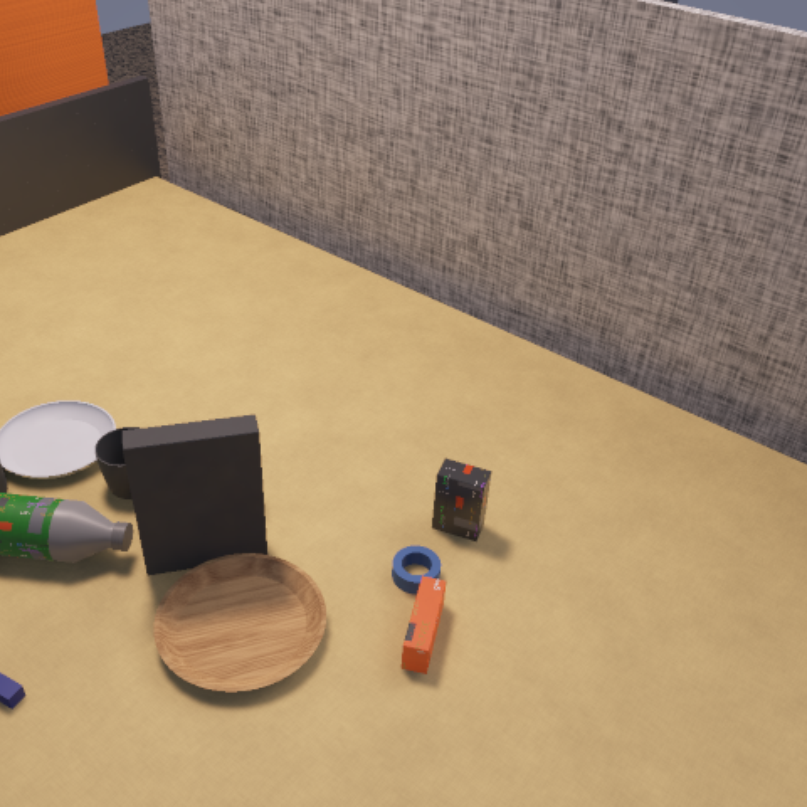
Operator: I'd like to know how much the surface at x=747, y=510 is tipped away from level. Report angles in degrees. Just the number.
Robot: 0
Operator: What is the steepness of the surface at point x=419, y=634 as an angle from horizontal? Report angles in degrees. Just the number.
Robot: 0
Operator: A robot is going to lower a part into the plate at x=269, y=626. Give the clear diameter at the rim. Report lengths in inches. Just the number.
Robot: 6.3
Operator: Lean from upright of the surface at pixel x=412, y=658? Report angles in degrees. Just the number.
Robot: 1
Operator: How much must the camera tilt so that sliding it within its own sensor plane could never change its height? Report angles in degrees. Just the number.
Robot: 52
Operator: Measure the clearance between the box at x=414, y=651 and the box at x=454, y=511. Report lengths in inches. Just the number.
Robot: 3.8
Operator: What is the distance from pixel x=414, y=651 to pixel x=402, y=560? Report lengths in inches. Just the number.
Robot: 5.0
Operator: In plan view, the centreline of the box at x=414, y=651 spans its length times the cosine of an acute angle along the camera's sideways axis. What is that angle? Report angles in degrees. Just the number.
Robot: 77
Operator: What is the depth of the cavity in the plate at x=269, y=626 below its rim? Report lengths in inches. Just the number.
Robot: 0.5
